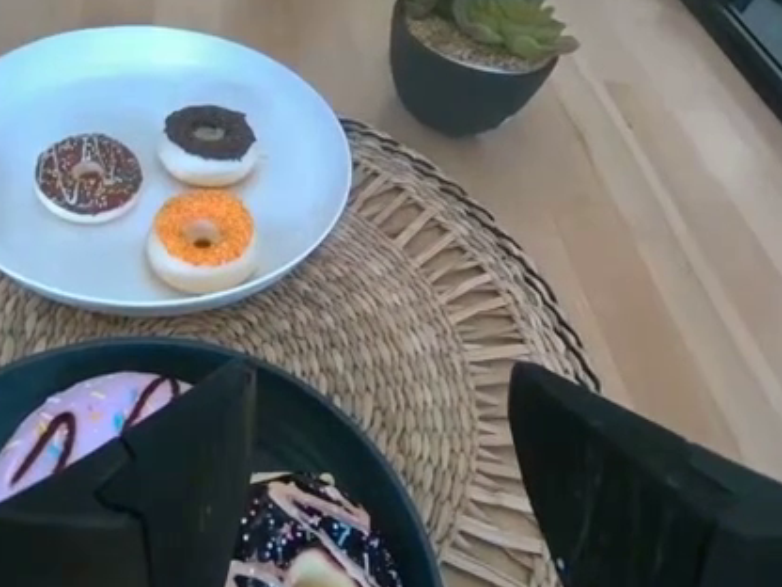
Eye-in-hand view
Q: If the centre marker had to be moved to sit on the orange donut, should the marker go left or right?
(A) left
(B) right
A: (A) left
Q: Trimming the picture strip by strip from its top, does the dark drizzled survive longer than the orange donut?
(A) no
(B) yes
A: (B) yes
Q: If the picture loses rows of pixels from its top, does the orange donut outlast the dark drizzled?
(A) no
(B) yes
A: (A) no
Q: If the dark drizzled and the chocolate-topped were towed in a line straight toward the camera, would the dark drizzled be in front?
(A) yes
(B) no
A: (A) yes
